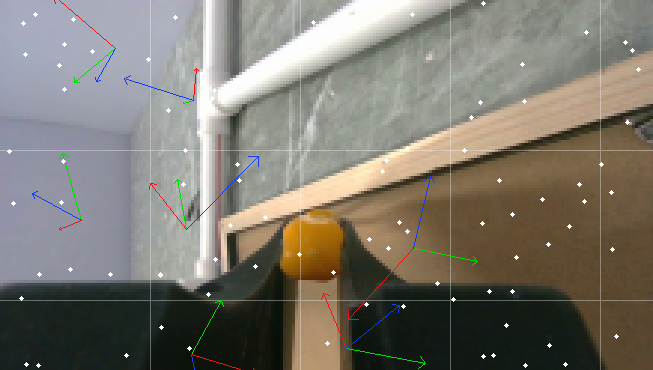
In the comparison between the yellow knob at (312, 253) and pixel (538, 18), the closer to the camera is the yellow knob at (312, 253).
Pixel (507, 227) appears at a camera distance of 12.6 cm.
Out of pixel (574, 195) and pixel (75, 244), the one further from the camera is pixel (75, 244).
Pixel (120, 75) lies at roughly 61.6 cm from the camera.
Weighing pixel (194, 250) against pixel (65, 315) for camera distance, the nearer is pixel (65, 315).
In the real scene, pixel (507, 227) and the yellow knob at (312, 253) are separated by 7.9 cm, point to point.
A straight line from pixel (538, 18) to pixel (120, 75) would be 69.4 cm long.
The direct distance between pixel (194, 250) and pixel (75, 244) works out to 50.6 cm.
